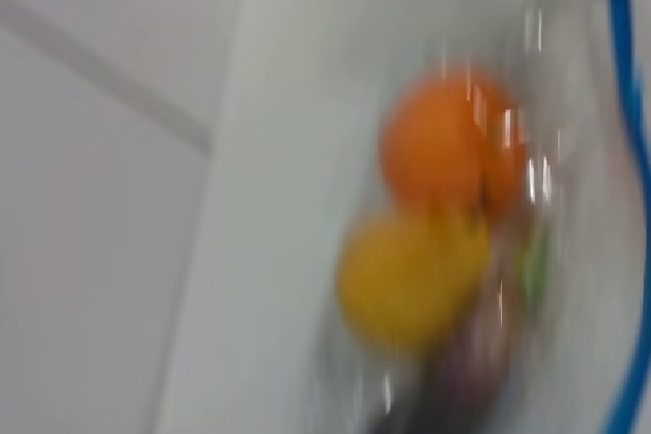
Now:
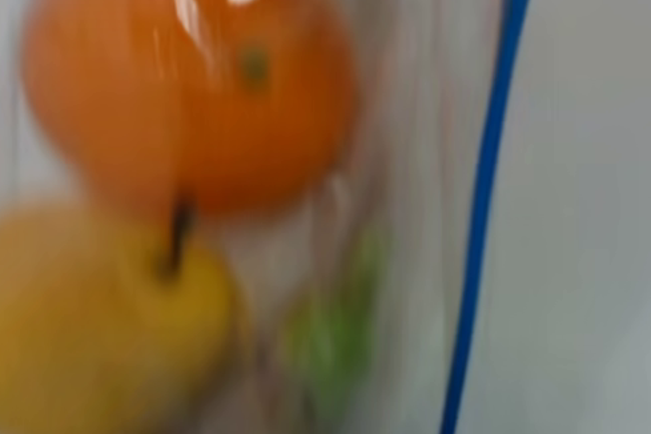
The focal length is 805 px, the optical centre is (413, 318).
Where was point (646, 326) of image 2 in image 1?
out of view
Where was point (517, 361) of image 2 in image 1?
[616, 323]
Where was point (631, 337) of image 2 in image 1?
out of view
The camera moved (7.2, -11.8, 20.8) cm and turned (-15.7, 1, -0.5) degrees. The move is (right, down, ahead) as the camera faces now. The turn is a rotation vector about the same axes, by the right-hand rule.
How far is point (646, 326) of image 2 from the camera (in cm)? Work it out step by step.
Match in image 1: out of view, so can't triangulate
Estimated depth: about 17.5 cm
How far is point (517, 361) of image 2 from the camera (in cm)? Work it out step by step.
Match in image 1: (616, 323)
Lens distortion: small
With the camera's turn undone = (616, 323) rotated by (15.7, -1, 0.5) degrees = (609, 99)
Disparity in y = 99 - 361 = -262 px
Pixels from centre = 99 - 318 = -219 px
Depth = (focal length * move down - pixels from centre * move ahead) / disparity = (805 * (-11.8) - (-219) * 20.8) / (-262) = (-9499 - (-4555.2)) / (-262) = -4943.8 / (-262) = 18.9 cm
